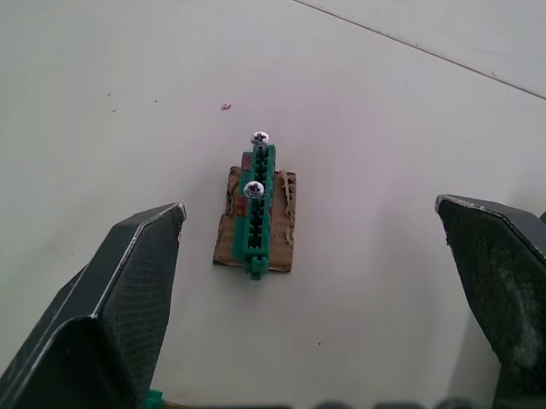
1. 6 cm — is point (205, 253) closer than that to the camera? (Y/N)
N
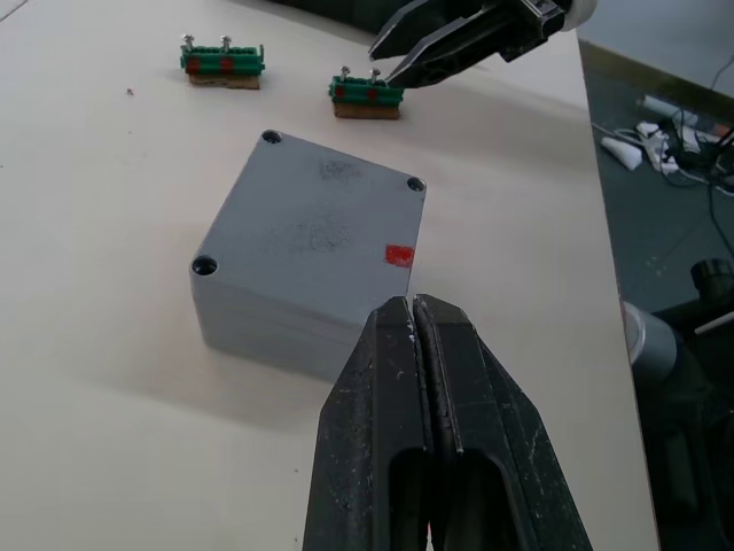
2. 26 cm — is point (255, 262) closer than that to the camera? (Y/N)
Y
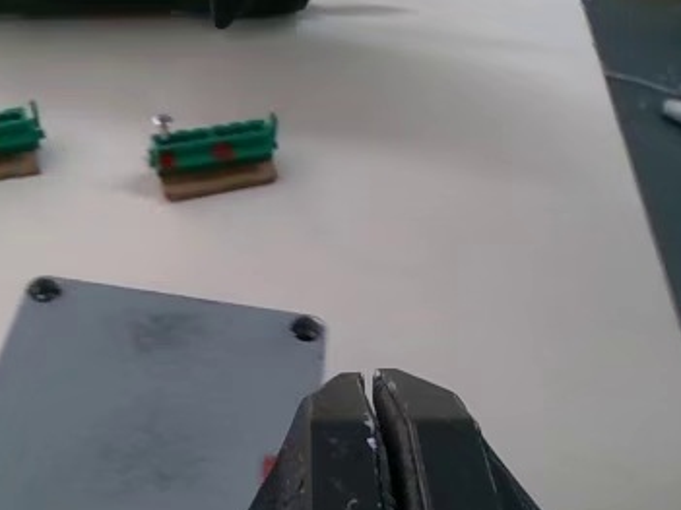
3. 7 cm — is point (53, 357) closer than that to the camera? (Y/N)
N
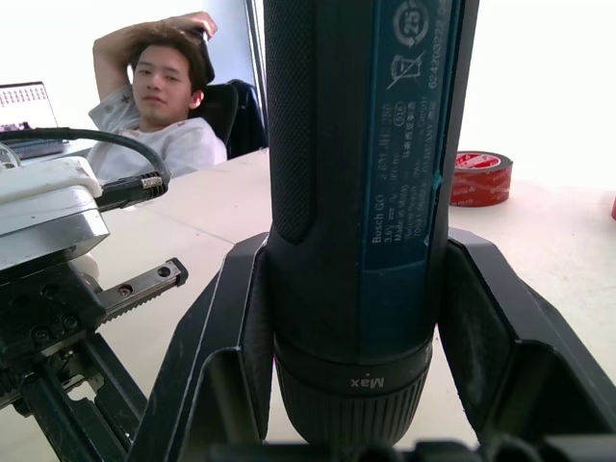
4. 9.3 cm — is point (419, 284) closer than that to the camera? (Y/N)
Y
